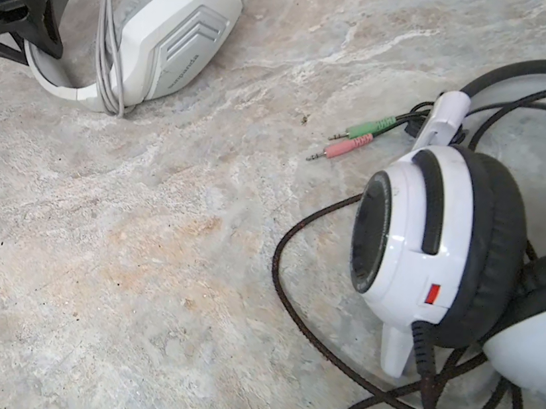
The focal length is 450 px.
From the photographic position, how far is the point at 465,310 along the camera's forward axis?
9.73 inches

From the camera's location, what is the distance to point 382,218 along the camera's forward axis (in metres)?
0.266

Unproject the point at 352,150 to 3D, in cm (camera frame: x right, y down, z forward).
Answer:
(5.4, -3.8, 38.5)

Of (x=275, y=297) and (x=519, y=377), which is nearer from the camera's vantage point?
(x=519, y=377)

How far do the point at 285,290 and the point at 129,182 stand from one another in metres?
0.152

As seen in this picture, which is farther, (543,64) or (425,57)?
(425,57)

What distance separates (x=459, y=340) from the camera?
260 mm

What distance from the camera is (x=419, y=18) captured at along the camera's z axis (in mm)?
451

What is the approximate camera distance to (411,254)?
0.250 m

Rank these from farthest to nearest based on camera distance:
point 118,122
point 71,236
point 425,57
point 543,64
point 425,57 → point 118,122 → point 543,64 → point 71,236

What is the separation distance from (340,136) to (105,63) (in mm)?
198

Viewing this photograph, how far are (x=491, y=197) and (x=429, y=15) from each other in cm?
25.3

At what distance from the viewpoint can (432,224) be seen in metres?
0.249

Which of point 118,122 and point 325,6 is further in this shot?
point 325,6

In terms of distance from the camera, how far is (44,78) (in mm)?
375

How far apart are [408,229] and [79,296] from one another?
0.224 m

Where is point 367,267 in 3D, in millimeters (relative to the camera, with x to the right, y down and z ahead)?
(47, 34, 275)

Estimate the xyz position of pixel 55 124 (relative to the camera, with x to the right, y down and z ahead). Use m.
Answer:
(-0.210, -0.074, 0.400)

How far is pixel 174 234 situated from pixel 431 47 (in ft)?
0.848

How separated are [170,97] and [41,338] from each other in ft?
0.765

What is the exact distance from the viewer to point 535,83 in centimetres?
41.1

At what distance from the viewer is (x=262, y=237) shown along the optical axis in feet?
1.137

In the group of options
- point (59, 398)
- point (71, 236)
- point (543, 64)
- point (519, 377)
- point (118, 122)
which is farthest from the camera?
point (118, 122)
